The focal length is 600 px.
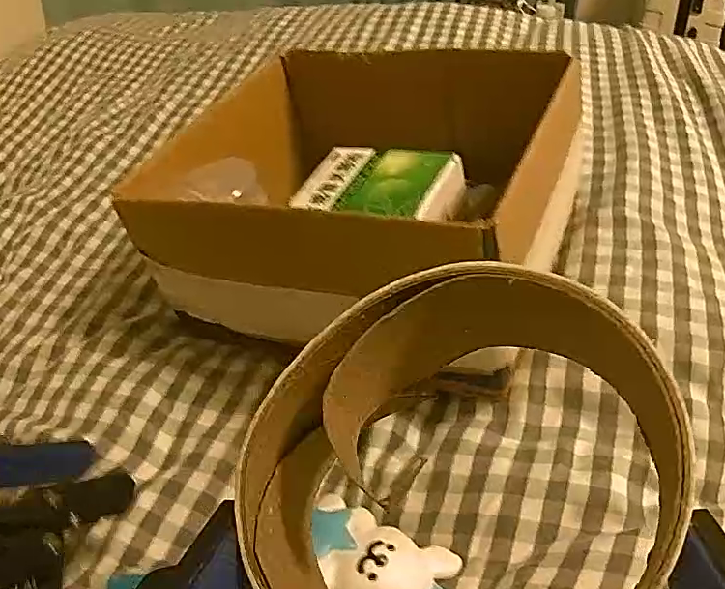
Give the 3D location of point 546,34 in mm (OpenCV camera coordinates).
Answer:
(205, -313, 637)

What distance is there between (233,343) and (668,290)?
257 mm

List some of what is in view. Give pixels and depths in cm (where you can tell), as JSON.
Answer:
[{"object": "cardboard tape ring", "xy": [467, 485]}, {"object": "cardboard box", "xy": [351, 242], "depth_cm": 25.3}]

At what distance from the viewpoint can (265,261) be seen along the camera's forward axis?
0.936 feet

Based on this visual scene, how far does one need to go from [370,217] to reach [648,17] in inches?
72.23

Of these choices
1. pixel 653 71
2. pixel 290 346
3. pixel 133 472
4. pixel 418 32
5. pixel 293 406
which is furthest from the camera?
pixel 418 32

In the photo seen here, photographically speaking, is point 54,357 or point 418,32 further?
point 418,32

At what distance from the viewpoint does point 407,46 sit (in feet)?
2.110

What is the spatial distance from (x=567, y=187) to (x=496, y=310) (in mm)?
249

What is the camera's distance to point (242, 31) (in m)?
0.759

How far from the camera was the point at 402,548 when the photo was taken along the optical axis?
225 millimetres

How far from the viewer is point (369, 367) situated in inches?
4.75

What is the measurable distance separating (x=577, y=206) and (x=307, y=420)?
0.336 metres

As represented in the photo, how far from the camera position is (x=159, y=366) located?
34.3cm

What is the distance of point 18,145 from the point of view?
2.000ft

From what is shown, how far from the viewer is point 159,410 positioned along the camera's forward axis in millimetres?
318

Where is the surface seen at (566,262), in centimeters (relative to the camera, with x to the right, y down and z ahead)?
(12.5, -2.1, 35.2)

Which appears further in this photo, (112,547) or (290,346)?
(290,346)
